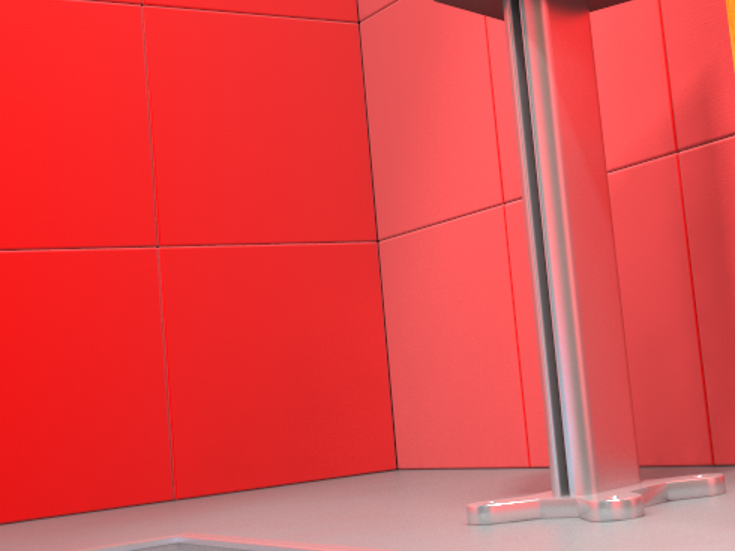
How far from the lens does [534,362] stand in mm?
2455

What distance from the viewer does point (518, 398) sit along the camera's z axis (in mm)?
2506

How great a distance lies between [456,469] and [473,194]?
0.56m

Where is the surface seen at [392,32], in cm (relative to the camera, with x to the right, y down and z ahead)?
(5, -53, 288)

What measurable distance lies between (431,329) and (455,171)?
0.34 meters

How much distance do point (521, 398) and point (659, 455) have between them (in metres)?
0.39

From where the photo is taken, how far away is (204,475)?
2715mm

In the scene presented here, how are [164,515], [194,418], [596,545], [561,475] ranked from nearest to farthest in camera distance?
[596,545] → [561,475] → [164,515] → [194,418]

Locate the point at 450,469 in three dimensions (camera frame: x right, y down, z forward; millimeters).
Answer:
(171, 394, 2732)

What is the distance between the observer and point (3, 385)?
2.55 meters

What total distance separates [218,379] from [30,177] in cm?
54

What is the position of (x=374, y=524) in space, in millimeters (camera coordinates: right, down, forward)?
(10, 315, 1712)

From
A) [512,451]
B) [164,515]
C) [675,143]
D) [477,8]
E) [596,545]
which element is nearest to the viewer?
[596,545]

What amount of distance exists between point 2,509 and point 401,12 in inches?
49.7

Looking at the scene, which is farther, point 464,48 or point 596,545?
point 464,48

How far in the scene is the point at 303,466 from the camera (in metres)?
2.82

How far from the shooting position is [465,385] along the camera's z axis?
8.75 ft

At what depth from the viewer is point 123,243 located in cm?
269

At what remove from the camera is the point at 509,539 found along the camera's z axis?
4.52 feet

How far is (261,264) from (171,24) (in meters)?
0.53

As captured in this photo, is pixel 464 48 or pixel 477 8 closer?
pixel 477 8

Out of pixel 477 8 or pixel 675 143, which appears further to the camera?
pixel 675 143

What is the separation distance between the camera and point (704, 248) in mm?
2044
